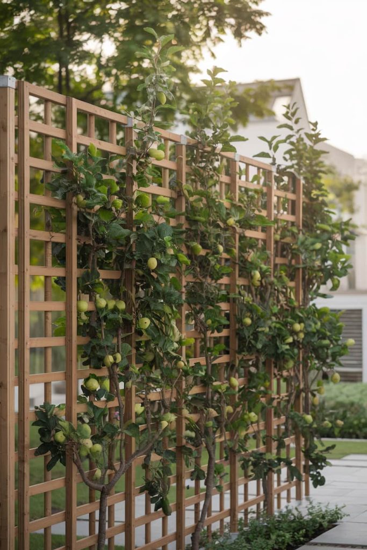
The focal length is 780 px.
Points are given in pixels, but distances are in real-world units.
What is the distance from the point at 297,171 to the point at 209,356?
2.23 metres

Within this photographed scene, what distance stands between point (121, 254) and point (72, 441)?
0.98m

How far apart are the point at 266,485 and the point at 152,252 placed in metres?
2.53

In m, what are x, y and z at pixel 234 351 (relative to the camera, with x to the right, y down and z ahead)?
(0.34, 0.52, 5.30)

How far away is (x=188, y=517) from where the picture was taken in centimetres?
586

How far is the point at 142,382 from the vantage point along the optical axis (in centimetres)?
420

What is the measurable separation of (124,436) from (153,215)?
124 cm

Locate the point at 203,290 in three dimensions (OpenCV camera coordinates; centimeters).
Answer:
(13, 9, 483)

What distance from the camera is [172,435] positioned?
4.57 meters

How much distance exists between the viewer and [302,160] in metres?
6.54

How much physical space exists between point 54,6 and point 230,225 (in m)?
3.60

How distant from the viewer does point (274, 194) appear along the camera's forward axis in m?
6.02

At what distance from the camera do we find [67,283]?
3.73 metres

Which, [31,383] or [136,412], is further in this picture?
[136,412]

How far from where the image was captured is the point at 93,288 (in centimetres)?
382

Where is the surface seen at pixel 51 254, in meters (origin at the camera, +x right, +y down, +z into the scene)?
(-0.63, -0.10, 3.72)

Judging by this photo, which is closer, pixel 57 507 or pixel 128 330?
pixel 128 330

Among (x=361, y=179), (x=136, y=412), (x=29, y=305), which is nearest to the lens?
(x=29, y=305)

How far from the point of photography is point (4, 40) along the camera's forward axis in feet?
24.6

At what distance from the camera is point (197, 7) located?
7695mm

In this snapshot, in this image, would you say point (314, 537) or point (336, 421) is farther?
point (336, 421)

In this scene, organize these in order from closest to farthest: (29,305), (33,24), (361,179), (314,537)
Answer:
(29,305) → (314,537) → (33,24) → (361,179)

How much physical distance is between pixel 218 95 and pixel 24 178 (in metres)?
1.92
